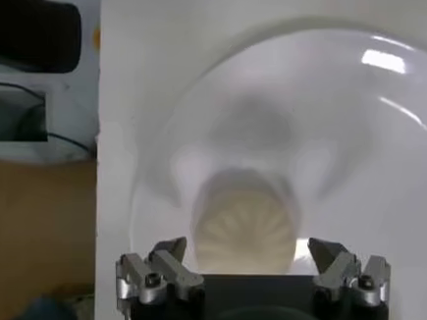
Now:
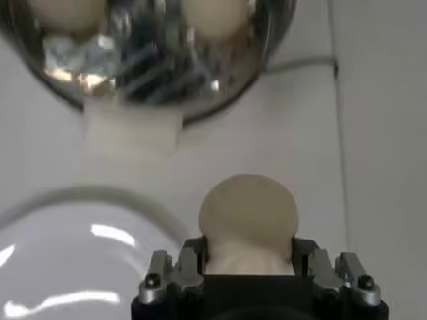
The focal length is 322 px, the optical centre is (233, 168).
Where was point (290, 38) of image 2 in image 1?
out of view
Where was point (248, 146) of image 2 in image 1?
out of view
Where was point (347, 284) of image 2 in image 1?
on the gripper
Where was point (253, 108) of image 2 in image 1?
out of view
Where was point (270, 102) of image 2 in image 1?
out of view
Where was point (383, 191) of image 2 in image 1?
out of view
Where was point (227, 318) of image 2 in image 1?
on the gripper
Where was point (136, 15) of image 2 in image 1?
out of view
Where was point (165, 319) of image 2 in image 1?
on the gripper
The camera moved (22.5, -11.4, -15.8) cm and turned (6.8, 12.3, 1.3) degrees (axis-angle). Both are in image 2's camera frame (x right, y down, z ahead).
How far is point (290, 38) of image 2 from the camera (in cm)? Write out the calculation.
Match in image 1: out of view, so can't triangulate
Depth ≈ 55.1 cm
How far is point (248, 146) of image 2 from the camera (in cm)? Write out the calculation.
Match in image 1: out of view, so can't triangulate
Depth ≈ 50.9 cm
